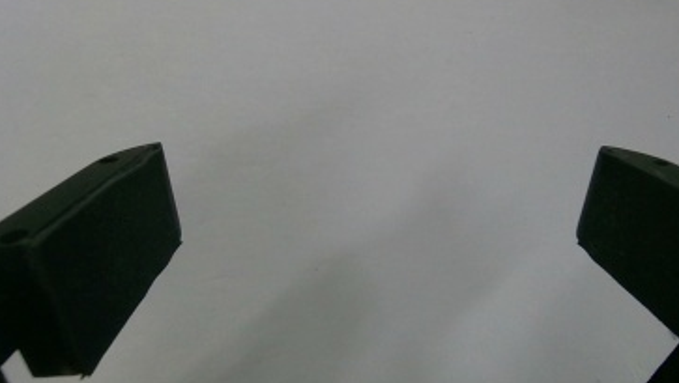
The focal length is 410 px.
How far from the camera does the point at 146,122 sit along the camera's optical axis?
0.182 m

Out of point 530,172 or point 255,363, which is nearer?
point 255,363

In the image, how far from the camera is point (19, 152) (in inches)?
6.86

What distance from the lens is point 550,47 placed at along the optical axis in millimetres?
204

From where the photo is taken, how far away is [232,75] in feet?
0.638

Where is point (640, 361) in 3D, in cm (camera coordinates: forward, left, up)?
(13.5, -10.4, -5.9)

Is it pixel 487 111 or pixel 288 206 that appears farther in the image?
pixel 487 111

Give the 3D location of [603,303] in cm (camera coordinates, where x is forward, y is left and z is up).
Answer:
(14.4, -9.7, -4.1)

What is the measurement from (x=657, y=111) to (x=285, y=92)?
175 millimetres

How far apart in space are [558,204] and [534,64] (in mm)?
78

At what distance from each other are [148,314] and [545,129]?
0.586 feet

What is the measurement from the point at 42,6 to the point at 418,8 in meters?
0.196

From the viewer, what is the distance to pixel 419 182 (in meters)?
0.168

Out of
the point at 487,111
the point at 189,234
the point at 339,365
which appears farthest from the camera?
the point at 487,111

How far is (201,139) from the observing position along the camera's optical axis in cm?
17.8

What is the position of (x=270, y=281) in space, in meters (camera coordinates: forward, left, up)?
(0.148, 0.025, -0.033)

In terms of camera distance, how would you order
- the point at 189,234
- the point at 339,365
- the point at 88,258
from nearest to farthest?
1. the point at 88,258
2. the point at 339,365
3. the point at 189,234

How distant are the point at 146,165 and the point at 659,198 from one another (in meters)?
0.093

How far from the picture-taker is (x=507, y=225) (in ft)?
0.520

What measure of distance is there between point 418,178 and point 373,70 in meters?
0.062

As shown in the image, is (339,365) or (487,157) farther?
(487,157)

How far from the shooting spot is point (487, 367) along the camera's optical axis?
13.4 centimetres

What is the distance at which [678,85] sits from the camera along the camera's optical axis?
0.192m
